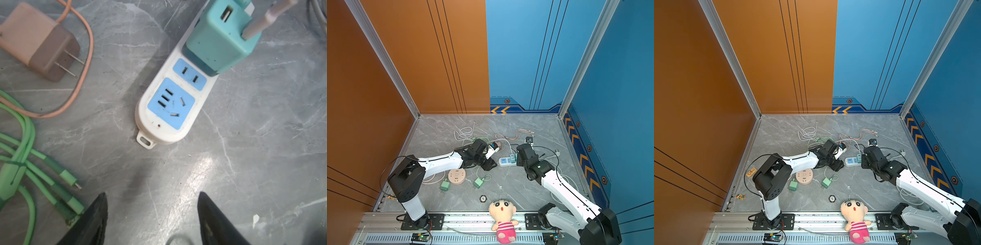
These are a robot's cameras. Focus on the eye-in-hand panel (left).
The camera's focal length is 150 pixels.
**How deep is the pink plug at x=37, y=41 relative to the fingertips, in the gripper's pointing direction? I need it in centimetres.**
6.7 cm in the pointing direction.

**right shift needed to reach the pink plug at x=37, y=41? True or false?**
False.

